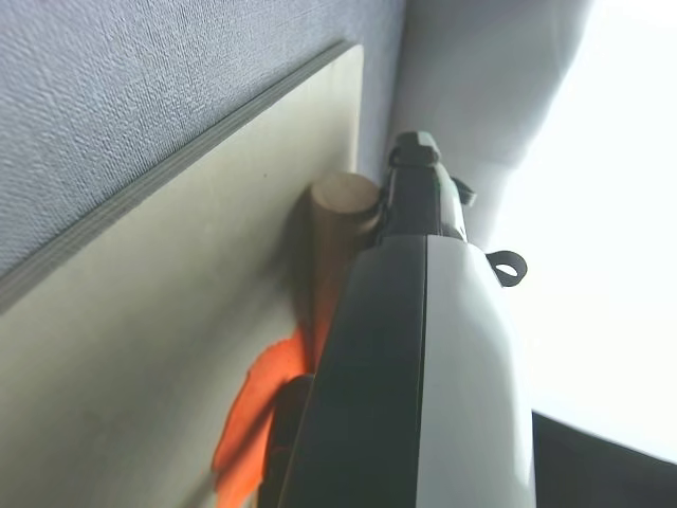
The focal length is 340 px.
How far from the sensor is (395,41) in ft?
0.67

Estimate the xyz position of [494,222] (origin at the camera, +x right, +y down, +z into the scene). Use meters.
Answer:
(0.111, -0.038, 0.294)

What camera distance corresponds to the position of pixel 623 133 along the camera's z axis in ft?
0.74

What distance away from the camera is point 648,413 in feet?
1.37

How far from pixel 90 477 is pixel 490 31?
0.868 ft

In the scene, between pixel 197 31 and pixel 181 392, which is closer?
pixel 197 31

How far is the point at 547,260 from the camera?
0.32m

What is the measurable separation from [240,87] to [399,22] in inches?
6.11

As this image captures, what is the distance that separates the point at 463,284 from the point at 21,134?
0.08m

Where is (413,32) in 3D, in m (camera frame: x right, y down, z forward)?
(0.030, -0.149, 0.214)

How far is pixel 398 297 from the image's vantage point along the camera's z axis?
0.07 meters

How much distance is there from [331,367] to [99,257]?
0.150 feet

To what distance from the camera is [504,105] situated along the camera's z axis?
0.23 m

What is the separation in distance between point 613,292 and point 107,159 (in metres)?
0.38

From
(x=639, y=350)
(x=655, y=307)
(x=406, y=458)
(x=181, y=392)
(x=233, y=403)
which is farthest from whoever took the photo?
(x=639, y=350)

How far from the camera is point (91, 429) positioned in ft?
0.22

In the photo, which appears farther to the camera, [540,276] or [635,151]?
[540,276]

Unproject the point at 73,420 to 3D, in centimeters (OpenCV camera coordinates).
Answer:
(-5.6, 3.0, 6.4)

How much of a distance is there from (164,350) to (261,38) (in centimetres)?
8.6

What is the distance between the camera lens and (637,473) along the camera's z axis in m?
0.45

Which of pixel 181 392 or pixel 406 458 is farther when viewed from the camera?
pixel 181 392

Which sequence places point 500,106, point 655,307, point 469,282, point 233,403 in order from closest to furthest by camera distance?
point 469,282, point 233,403, point 500,106, point 655,307

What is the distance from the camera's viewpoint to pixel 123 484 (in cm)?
8.3
